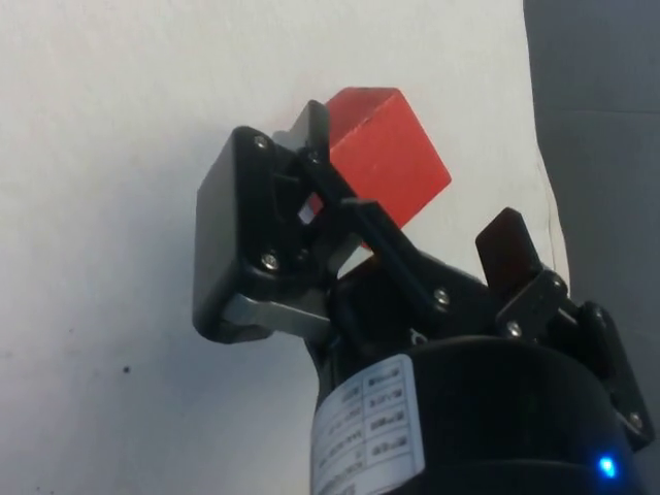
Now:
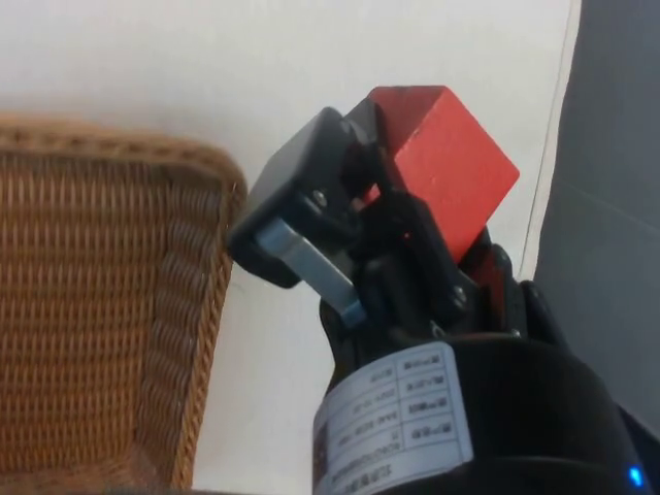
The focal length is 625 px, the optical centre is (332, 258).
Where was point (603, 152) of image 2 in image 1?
[621, 276]
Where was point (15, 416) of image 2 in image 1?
out of view
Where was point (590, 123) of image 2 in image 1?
[598, 248]
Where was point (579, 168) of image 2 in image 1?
[599, 295]
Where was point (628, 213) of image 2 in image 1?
out of view
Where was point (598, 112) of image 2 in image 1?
[604, 237]
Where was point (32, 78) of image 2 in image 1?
out of view
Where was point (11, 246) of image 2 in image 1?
out of view
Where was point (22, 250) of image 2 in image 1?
out of view
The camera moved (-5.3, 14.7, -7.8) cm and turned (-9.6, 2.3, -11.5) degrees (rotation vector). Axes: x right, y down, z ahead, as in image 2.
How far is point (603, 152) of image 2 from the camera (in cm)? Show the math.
In image 1: (621, 276)
Lens distortion: small
With the camera's turn undone = (621, 276) rotated by (9.6, -2.3, 11.5) degrees = (593, 226)
Parallax in y = 226 − 152 = 74 px
Pixels from centre = 226 − 258 = -32 px
Depth = (focal length × move down − pixels from centre × move ahead) / parallax = (625 × 14.7 − (-32) × (-7.8)) / 74 = (9187.5 − 249.6) / 74 = 8937.9 / 74 = 120.8 cm
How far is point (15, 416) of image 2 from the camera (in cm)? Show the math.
In image 1: out of view, so can't triangulate
Depth by eye ≈ 41.9 cm
